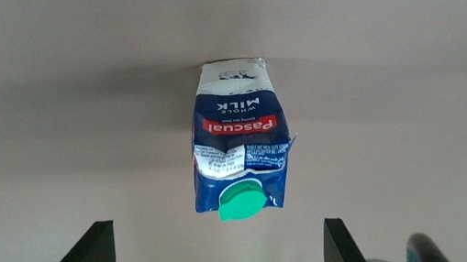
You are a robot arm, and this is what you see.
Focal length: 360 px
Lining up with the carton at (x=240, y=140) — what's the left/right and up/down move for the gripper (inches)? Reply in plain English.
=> Shift 0.4 inches to the right and 0.7 inches up.
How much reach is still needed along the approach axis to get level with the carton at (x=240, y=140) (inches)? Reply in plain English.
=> 3.4 inches in the pointing direction.
